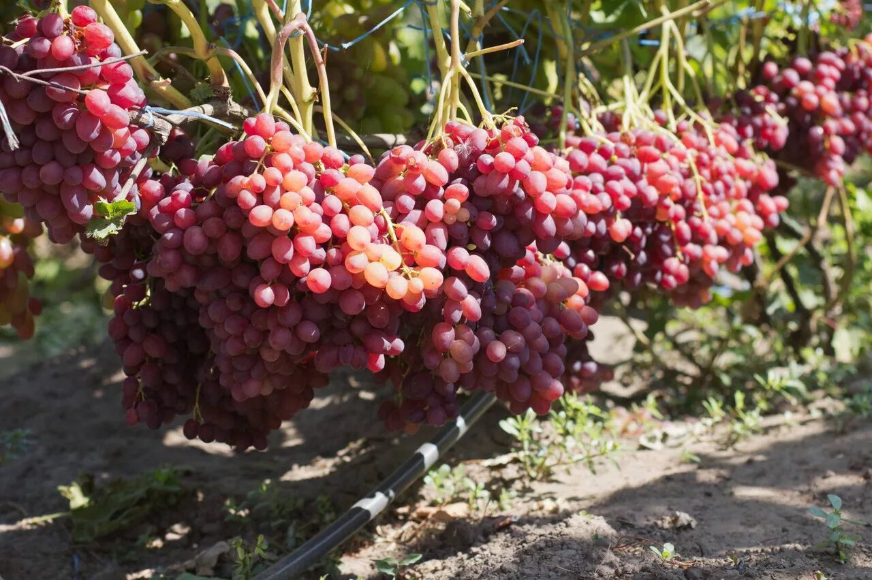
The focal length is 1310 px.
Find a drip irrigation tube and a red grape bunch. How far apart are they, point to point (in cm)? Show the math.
Drip irrigation tube: at (379, 495), depth ~ 129.6 cm
Red grape bunch: at (669, 208), depth ~ 130.1 cm
Offset in the image plane ~ 40.5 cm
Depth offset = 130.1 - 129.6 = 0.5 cm
Distance = sqrt(offset in the image plane**2 + depth offset**2) = sqrt(40.5**2 + 0.5**2) = 40.5 cm
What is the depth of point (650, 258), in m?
1.35
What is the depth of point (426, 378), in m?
1.16
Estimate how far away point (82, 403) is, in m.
1.78
